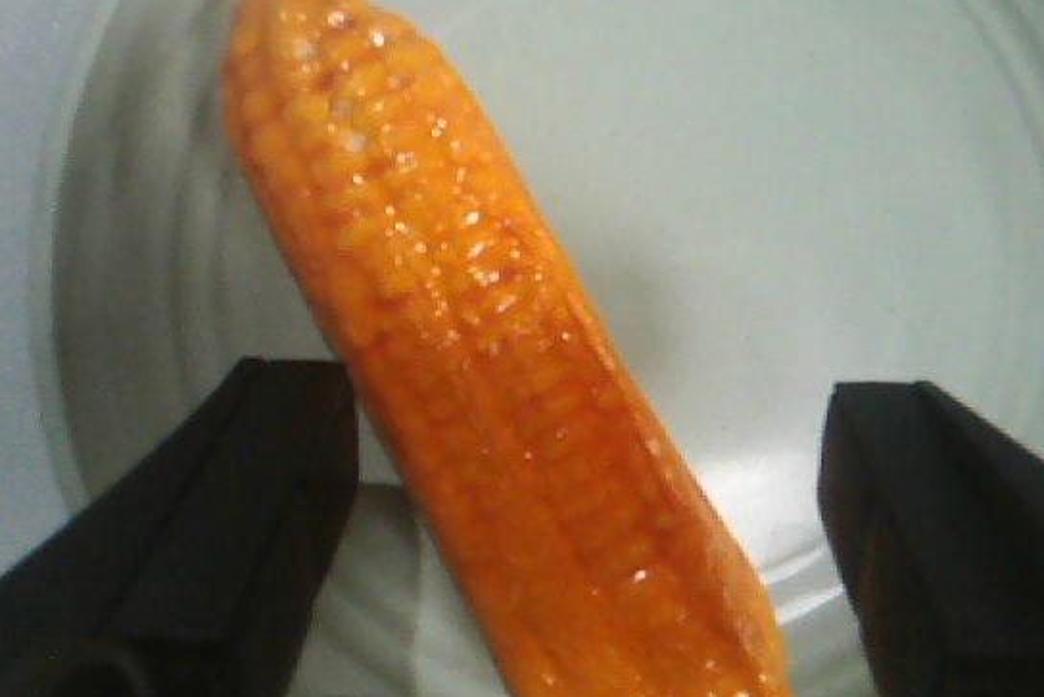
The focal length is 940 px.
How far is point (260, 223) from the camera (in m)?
0.16
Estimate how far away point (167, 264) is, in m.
0.15
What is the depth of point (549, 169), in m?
0.17
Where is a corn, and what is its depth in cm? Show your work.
Pixel: (613, 594)
Edges: (377, 423), (594, 311)
Apparent size = √((594 - 377)² + (423 - 311)²) = 244 px
True size ≈ 3.2 cm
Depth = focal length · true size / apparent size = 940 · 3.2 / 244 = 12.3 cm
